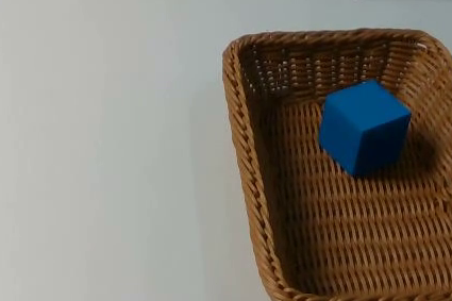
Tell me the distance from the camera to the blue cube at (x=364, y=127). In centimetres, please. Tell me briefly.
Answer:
51 cm or so.
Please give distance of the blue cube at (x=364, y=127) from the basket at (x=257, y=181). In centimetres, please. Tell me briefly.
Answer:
Roughly 10 cm in a straight line.
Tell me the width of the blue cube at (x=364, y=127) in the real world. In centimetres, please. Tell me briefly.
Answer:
I'd say 8 cm.
